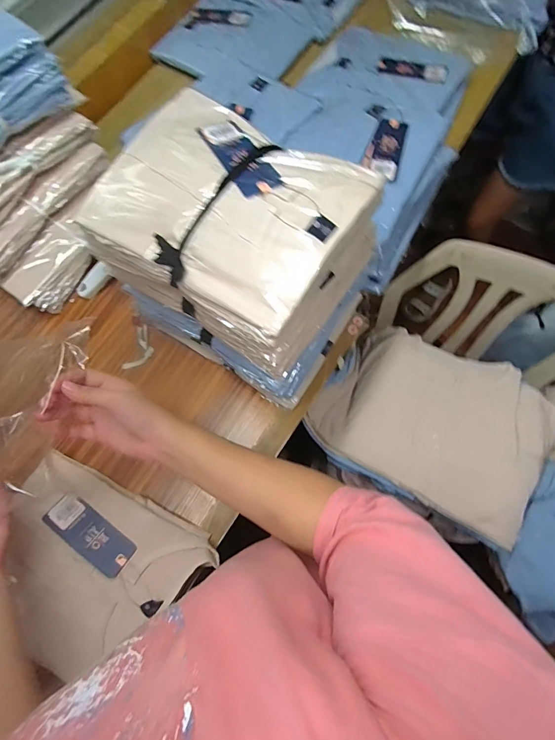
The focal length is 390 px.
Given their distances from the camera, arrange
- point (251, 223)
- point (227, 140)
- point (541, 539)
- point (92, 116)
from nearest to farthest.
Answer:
point (251, 223) → point (227, 140) → point (92, 116) → point (541, 539)

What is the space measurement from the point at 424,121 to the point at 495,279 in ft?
1.14

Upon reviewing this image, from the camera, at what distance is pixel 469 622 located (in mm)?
195

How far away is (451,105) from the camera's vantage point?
27.15 inches

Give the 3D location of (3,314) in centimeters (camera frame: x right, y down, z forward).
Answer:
(-44.7, -9.1, 63.5)

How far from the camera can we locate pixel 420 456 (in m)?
0.76

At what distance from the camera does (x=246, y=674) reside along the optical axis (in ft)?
0.66

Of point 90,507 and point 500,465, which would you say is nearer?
point 90,507

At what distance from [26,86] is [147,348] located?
370mm

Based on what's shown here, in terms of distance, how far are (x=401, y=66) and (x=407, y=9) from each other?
0.21m

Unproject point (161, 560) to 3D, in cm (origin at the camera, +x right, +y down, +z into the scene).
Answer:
(-14.8, 24.3, 49.7)

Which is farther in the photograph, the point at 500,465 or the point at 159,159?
the point at 500,465

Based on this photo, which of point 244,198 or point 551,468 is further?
point 551,468

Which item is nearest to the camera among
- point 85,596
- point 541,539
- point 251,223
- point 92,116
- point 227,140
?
point 251,223

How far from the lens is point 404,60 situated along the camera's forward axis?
0.71 meters

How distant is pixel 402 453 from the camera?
0.76 metres

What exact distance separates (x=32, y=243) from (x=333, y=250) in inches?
18.82

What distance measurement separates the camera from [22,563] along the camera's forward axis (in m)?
0.49

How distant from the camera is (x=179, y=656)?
0.24 m

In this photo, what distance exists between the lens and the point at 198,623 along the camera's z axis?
25.9cm

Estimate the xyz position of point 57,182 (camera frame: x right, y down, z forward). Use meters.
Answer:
(-0.330, -0.281, 0.584)

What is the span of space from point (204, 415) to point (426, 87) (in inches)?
26.86

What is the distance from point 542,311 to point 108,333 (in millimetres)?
1400
